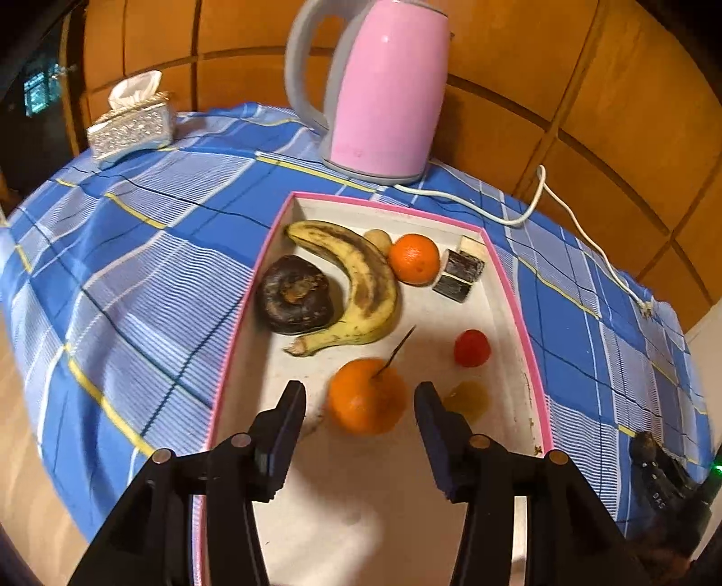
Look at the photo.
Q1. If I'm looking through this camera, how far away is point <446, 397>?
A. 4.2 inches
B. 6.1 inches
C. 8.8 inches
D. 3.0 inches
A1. B

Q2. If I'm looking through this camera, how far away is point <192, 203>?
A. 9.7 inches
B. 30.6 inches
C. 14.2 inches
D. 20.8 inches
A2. A

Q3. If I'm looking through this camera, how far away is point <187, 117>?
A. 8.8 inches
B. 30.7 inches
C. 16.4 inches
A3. C

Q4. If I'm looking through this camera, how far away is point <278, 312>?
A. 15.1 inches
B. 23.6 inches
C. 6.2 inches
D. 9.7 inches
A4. C

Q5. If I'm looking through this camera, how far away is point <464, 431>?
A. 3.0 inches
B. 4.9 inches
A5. A

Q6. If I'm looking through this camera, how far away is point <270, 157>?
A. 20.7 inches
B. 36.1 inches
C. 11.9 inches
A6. C

